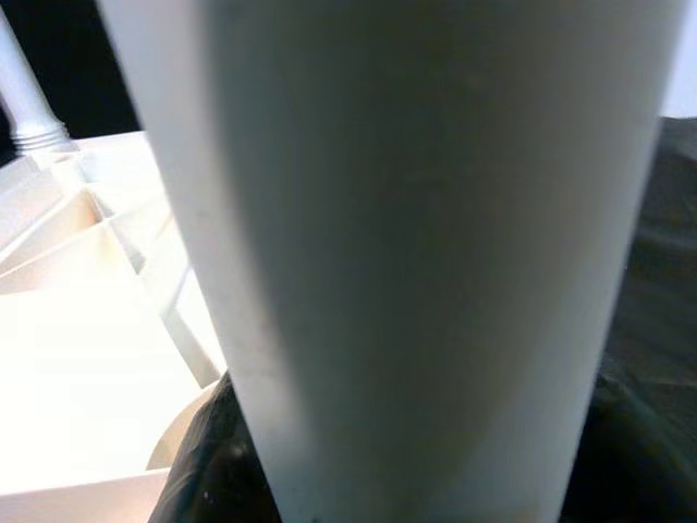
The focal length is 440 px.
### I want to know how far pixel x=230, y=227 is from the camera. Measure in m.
0.052m.

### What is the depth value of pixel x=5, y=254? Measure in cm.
24.9cm.

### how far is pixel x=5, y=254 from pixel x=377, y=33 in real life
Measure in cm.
28.9cm.

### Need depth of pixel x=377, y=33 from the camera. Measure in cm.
3.9cm.

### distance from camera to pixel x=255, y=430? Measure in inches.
2.4in.

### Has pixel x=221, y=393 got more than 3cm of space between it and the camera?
Yes.

